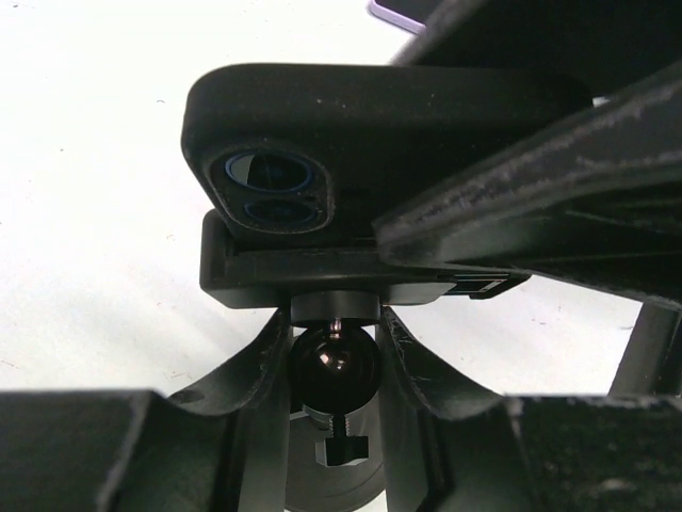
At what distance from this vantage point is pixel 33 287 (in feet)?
0.983

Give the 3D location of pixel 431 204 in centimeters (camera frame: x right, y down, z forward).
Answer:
(1.5, -0.9, 7.1)

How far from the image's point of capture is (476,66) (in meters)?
0.085

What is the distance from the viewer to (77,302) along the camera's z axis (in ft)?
0.976

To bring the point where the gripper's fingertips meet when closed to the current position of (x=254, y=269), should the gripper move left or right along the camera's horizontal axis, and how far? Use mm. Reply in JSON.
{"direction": "left", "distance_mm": 23}

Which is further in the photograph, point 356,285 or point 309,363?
point 356,285

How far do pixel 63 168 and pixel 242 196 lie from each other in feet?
1.113

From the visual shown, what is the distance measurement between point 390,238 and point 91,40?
468 mm

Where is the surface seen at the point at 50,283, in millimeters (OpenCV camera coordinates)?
(-215, 17, 302)

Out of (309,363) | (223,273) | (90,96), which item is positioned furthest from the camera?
(90,96)

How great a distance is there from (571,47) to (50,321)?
13.32 inches

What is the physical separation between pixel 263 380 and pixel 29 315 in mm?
293

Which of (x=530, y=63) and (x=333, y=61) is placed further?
(x=333, y=61)

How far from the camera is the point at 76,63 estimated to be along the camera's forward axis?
15.47 inches

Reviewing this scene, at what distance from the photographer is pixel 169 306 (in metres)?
0.301

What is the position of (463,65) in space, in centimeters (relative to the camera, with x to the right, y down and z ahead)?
(2.4, -4.0, 8.5)

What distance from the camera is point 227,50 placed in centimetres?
41.4

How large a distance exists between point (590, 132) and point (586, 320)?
31.8cm

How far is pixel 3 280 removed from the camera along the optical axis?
300mm

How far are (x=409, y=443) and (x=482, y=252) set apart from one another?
0.176ft

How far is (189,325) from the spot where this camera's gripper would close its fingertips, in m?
0.185

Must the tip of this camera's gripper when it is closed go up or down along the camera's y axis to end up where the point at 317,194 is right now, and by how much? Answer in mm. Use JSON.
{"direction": "up", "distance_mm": 31}

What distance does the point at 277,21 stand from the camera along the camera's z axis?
437 mm

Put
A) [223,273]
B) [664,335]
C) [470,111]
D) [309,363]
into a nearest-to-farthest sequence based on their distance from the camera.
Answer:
1. [470,111]
2. [309,363]
3. [223,273]
4. [664,335]

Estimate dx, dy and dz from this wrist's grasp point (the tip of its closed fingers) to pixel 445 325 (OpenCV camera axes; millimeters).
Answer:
(77, 32, 160)

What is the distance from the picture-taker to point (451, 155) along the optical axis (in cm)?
7.3
